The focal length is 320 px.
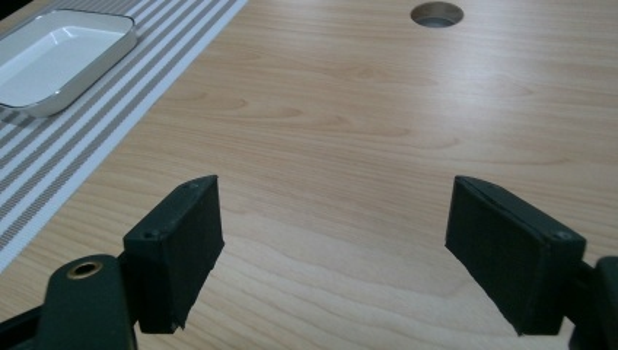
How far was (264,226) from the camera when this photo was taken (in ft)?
0.646

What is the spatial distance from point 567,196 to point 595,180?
22mm

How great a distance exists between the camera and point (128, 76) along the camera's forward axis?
31.1 centimetres

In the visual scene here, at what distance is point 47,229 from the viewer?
21.5 centimetres

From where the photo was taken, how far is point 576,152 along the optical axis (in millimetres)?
202

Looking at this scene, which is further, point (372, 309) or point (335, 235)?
point (335, 235)

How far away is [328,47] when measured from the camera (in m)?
0.299

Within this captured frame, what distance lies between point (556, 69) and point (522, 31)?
56 millimetres

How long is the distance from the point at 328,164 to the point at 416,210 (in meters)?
0.065

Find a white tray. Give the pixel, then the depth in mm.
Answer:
(54,59), 347 mm

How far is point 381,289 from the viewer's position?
0.548 ft

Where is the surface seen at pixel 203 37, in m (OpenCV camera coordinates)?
(-0.112, -0.147, 0.338)

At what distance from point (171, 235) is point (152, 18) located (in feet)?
1.323

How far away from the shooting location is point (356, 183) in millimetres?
207

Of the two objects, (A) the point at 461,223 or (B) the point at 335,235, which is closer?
(A) the point at 461,223

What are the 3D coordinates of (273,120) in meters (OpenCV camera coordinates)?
(-0.028, -0.043, 0.250)

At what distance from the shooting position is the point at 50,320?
5.0cm

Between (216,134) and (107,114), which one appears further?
(107,114)
